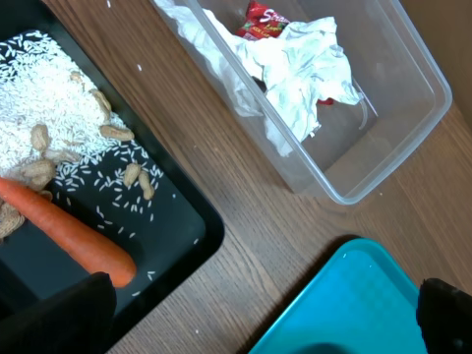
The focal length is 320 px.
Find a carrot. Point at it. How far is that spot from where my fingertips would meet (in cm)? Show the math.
Where the fingertips would meet: at (264, 291), depth ≈ 9.5 cm
Carrot: at (90, 249), depth ≈ 26.3 cm
Forward = object depth - fingertip depth = 26.3 - 9.5 = 16.8 cm
Right of the fingertips ≈ -14.6 cm
Down from the fingertips ≈ 2.5 cm
Distance = √(forward² + right² + down²) = √(16.8² + (-14.6)² + 2.5²) = 22.4 cm
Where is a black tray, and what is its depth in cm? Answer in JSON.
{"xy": [7, 275], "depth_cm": 26.3}
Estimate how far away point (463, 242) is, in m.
0.458
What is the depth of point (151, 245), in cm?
30.6
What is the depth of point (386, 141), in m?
0.342
